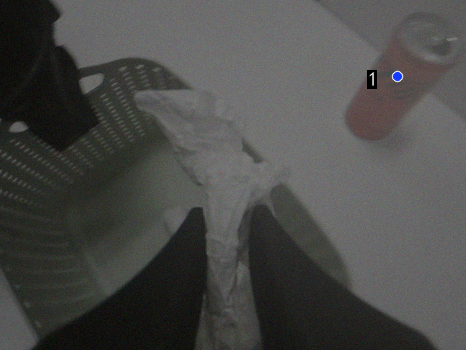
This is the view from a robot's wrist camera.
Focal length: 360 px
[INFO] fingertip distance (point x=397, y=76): 26.5 cm
